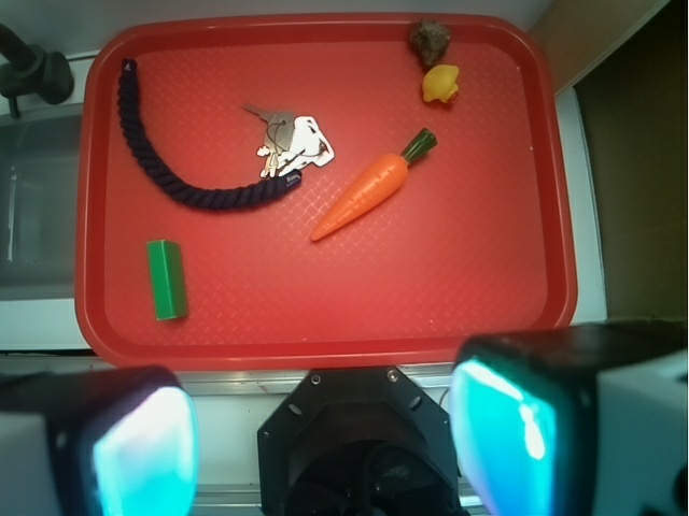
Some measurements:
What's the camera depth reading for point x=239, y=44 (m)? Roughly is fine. About 0.30 m.
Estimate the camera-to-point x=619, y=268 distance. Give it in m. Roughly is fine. About 0.28 m.
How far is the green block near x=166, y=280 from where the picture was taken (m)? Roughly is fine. About 0.27 m.
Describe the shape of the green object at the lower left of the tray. It is a straight-edged rectangular block.
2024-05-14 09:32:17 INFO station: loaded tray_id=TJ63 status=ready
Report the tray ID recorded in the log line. The tray ID is TJ63.
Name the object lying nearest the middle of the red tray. It is an orange toy carrot with a green top.
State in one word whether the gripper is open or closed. Open.
